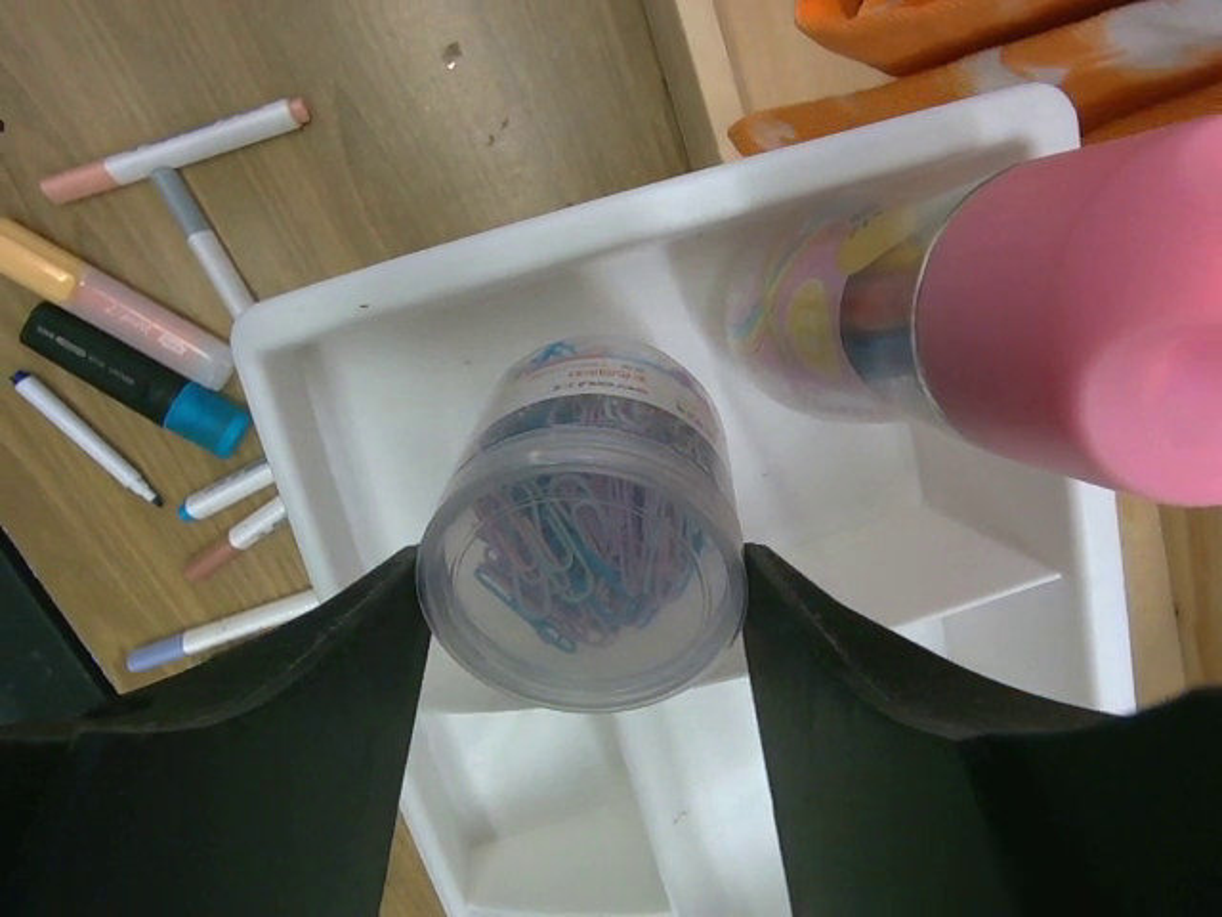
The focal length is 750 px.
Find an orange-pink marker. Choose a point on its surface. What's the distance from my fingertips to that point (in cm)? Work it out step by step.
Where the fingertips would meet: pixel (585, 561), depth ~ 14.9 cm
Orange-pink marker: pixel (256, 125), depth ~ 34.1 cm
Forward = object depth - fingertip depth = 34.1 - 14.9 = 19.2 cm
Right of the fingertips ~ -15.9 cm
Down from the fingertips ~ -17.4 cm
Total distance = sqrt(forward**2 + right**2 + down**2) = sqrt(19.2**2 + (-15.9)**2 + (-17.4)**2) = 30.4 cm
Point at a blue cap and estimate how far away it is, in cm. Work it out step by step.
Location: (201, 415)
Edge pixels: (196, 441), (219, 396)
Span in pixels = sqrt((219 - 196)**2 + (441 - 396)**2) = 51 px
Real span ~ 2.5 cm
Depth = focal length * real span / span in pixels = 750 * 2.5 / 51 = 36.8 cm
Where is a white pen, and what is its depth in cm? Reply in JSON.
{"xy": [31, 390], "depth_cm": 35.3}
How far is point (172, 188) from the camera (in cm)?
34.3
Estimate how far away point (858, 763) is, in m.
0.08
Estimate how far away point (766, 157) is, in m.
0.13
